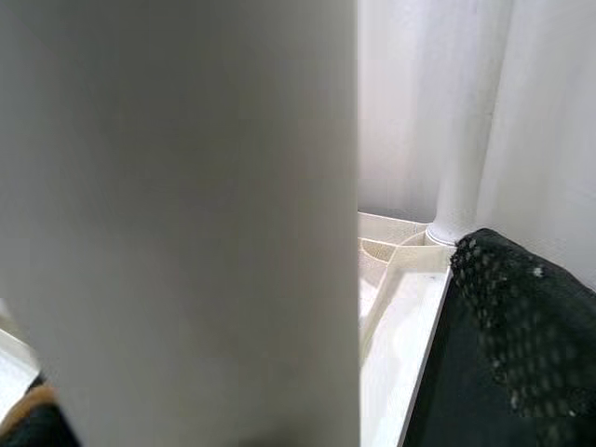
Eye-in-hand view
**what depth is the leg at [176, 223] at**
approx. 6.2 cm

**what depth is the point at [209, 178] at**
approx. 6.7 cm

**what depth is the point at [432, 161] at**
approx. 41.8 cm

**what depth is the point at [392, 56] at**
approx. 40.6 cm

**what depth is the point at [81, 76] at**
approx. 6.1 cm

